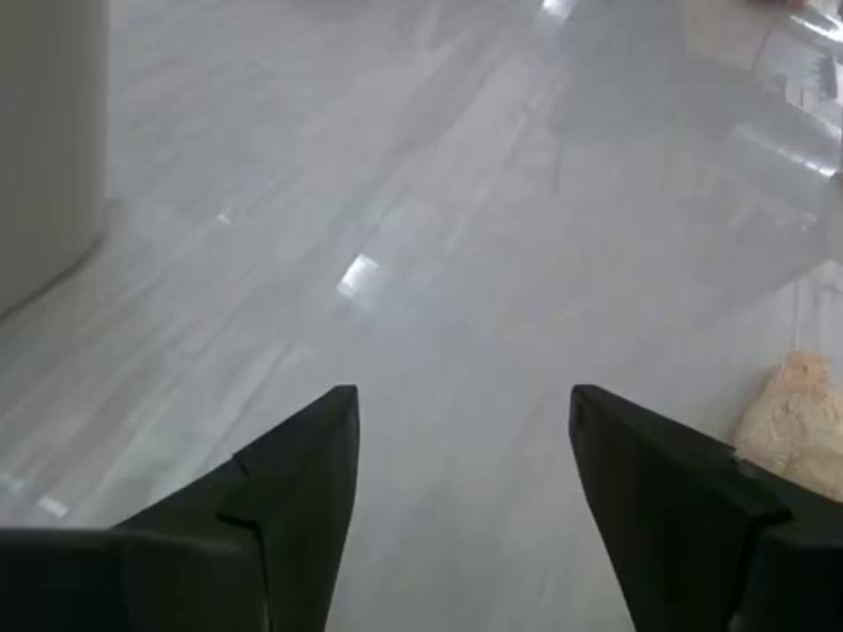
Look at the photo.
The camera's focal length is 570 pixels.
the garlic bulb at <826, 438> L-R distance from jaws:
9 centimetres to the right
